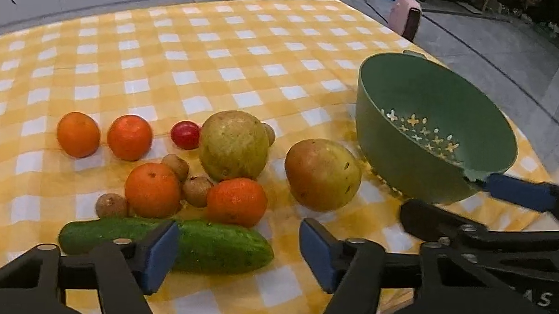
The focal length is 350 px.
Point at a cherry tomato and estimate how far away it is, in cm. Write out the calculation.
Location: (186, 133)
Edges: (183, 149), (187, 120)
Size in pixels = sqrt((187 - 183)^2 + (149 - 120)^2) = 29 px
Real size ≈ 2.9 cm
Distance = focal length * real size / size in pixels = 350 * 2.9 / 29 = 35.0 cm
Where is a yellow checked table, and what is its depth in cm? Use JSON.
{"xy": [191, 57], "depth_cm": 47.5}
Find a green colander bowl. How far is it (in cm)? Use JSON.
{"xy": [428, 130], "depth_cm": 41.2}
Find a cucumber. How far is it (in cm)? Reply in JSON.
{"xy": [209, 246], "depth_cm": 23.3}
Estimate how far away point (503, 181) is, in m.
0.189
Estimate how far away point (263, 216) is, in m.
0.294
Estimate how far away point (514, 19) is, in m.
3.010
